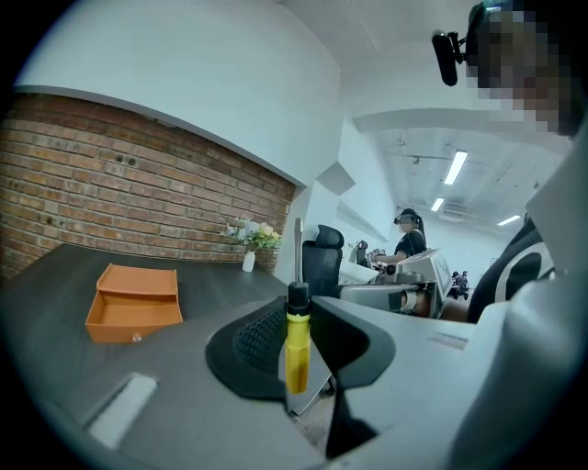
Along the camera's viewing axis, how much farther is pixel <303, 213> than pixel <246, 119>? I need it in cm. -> The depth gap between pixel <246, 119> and the farther pixel <303, 213> is 42.4 centimeters.
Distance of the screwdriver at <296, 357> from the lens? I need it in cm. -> As far as I can tell, the screwdriver at <296, 357> is 10.1 centimeters from the camera.
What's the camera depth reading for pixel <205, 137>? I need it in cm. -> The depth of pixel <205, 137> is 53.8 centimeters.
